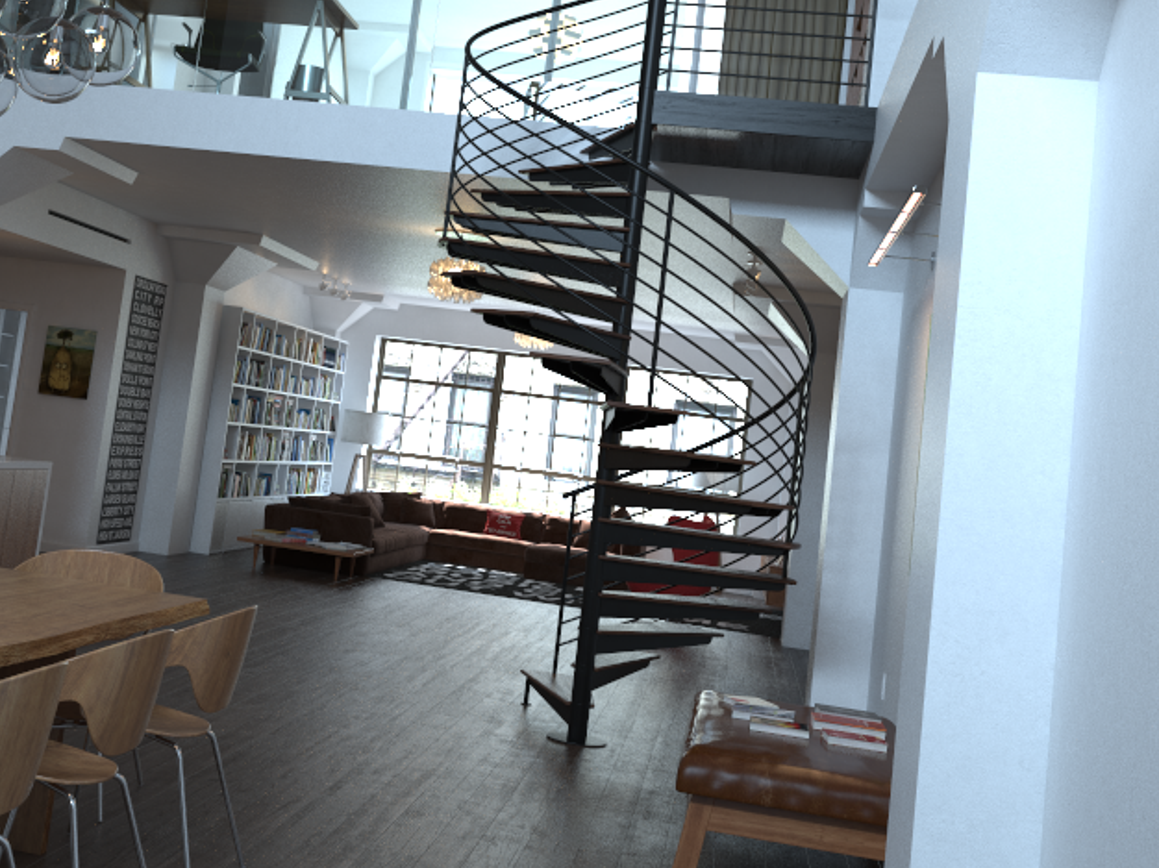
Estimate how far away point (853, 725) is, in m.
6.623
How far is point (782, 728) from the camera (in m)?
6.389
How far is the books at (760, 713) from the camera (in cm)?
667.5
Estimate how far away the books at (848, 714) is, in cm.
694.9
